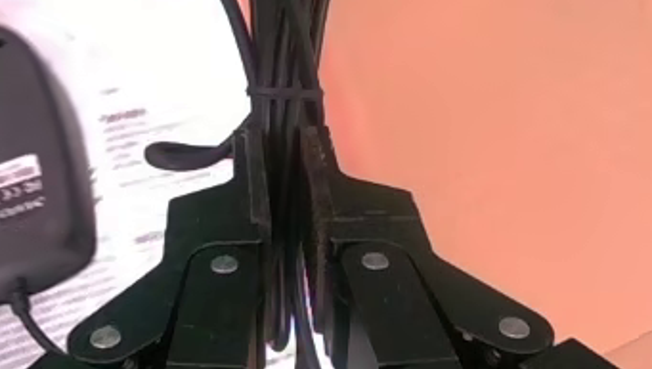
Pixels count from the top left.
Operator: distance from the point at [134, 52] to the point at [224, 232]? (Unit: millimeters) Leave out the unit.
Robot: 222
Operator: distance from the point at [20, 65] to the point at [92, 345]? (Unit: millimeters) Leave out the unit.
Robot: 207
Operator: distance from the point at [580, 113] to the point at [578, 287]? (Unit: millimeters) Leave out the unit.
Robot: 78
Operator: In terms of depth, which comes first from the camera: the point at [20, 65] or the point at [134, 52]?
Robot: point at [20, 65]
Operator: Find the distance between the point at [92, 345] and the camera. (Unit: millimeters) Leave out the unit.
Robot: 99
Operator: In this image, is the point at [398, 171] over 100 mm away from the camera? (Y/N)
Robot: Y
